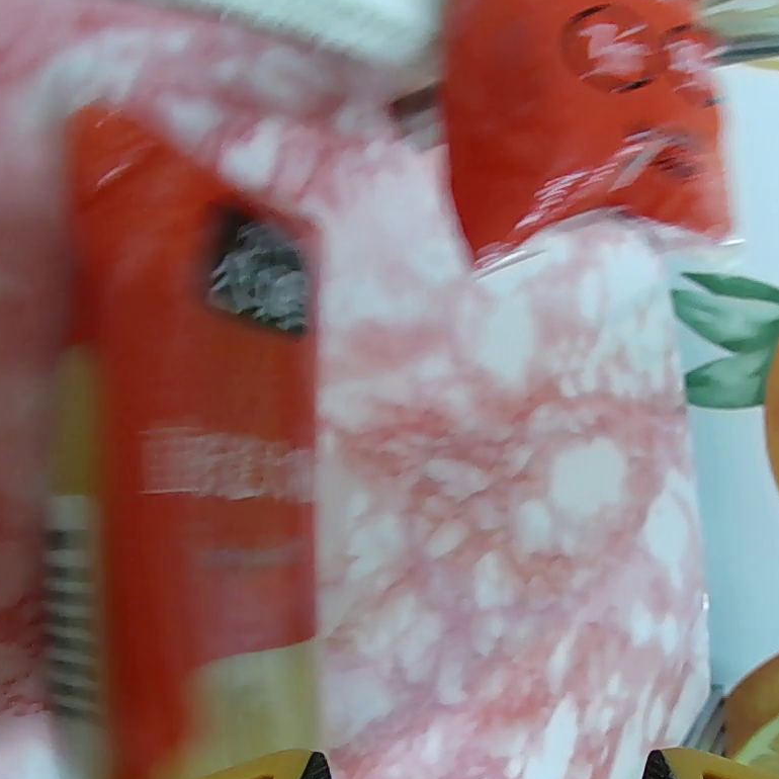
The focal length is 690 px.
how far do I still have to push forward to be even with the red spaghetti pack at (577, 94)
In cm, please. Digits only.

7.8

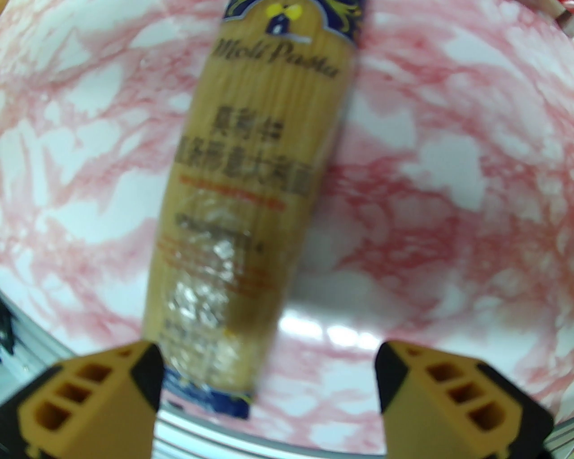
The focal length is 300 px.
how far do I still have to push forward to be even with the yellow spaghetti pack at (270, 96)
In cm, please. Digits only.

8.1

